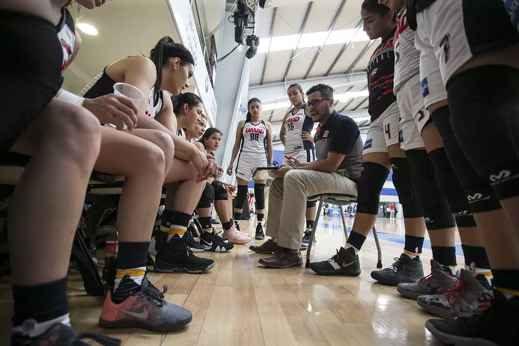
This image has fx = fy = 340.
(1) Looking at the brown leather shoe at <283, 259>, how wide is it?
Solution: 10.1 cm.
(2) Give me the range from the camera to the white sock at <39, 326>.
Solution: 59.9 cm.
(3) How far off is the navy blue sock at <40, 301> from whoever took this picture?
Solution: 59.9 cm.
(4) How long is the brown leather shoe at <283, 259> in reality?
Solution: 23.1 cm.
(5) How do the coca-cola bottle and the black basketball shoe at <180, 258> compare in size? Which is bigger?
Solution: The black basketball shoe.
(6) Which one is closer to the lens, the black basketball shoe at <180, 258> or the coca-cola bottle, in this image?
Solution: The coca-cola bottle.
